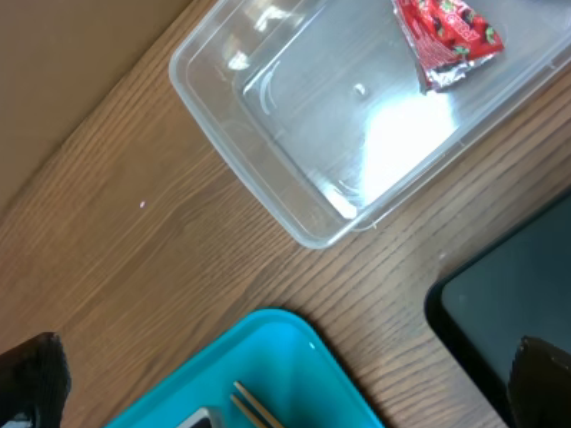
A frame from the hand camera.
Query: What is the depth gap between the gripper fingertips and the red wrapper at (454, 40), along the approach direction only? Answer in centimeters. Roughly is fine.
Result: 30cm
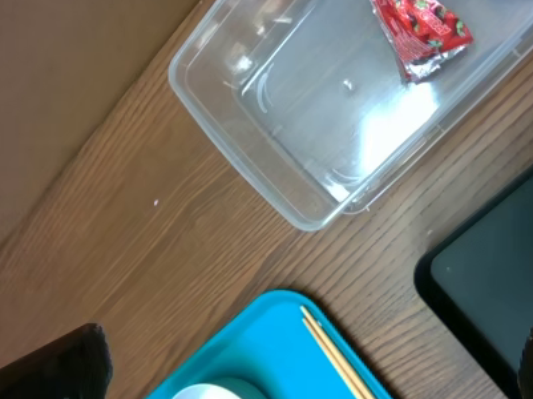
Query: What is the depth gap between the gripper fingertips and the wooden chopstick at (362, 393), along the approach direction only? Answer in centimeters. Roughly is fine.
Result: 21cm
